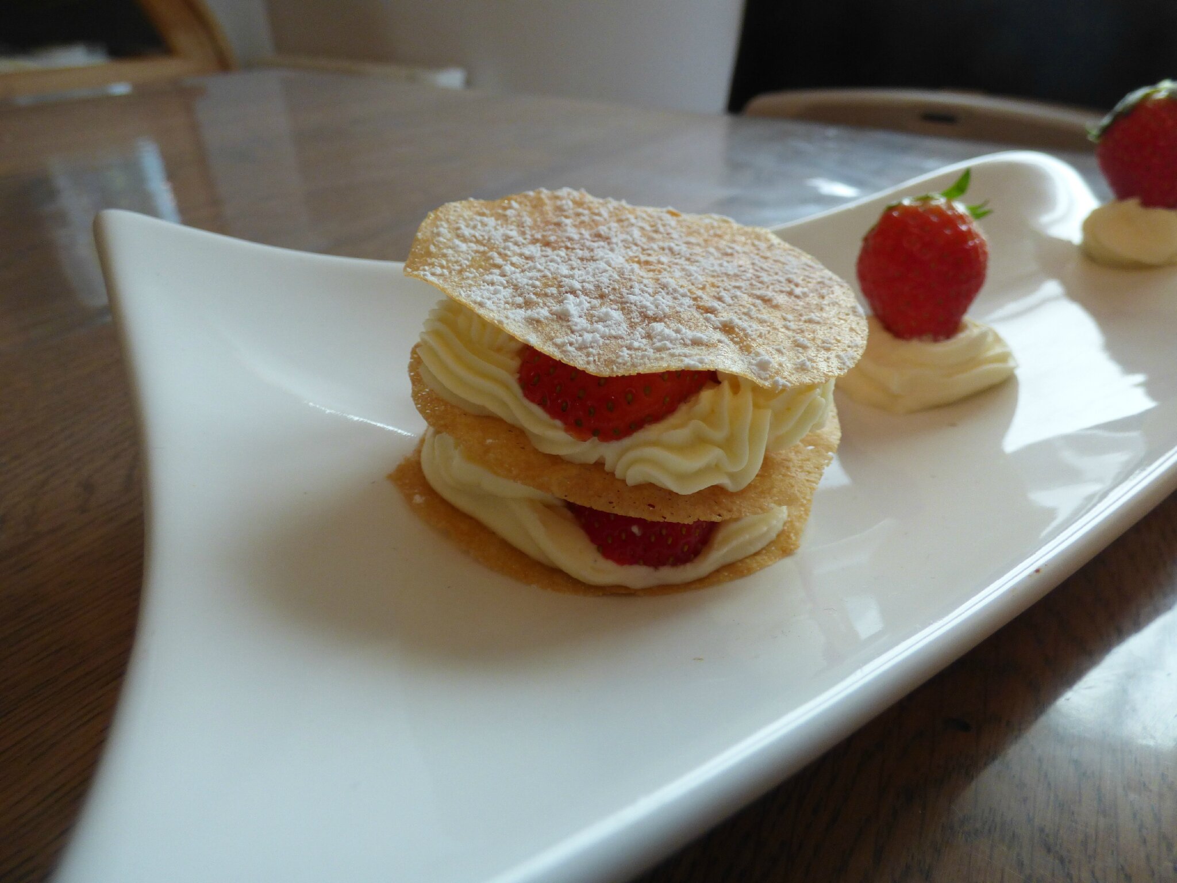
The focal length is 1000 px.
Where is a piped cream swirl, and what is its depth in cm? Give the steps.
Pixel: (643, 455)
Opposite edges: (424, 366), (798, 440)
Span in the image = √((798 − 424)² + (440 − 366)²) = 381 px
Physical span ≈ 6.8 cm
Distance from the camera = focal length × physical span ÷ span in the image = 1000 × 6.8 ÷ 381 = 17.8 cm
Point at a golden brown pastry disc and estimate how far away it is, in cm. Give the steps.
Pixel: (642, 287)
Opposite edges: (415, 241), (864, 333)
Span in the image = √((864 − 415)² + (333 − 241)²) = 458 px
Physical span ≈ 8.3 cm
Distance from the camera = focal length × physical span ÷ span in the image = 1000 × 8.3 ÷ 458 = 18.1 cm
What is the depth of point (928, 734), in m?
0.157
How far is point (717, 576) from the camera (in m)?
0.182
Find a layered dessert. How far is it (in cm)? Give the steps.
Pixel: (623, 391)
Opposite edges: (411, 359), (835, 423)
Span in the image = √((835 − 411)² + (423 − 359)²) = 429 px
Physical span ≈ 7.7 cm
Distance from the camera = focal length × physical span ÷ span in the image = 1000 × 7.7 ÷ 429 = 17.9 cm
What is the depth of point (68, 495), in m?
0.195
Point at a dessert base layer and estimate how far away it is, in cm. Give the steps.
Pixel: (558, 578)
Opposite edges: (410, 507), (791, 553)
Span in the image = √((791 − 410)² + (553 − 507)²) = 384 px
Physical span ≈ 7.1 cm
Distance from the camera = focal length × physical span ÷ span in the image = 1000 × 7.1 ÷ 384 = 18.5 cm
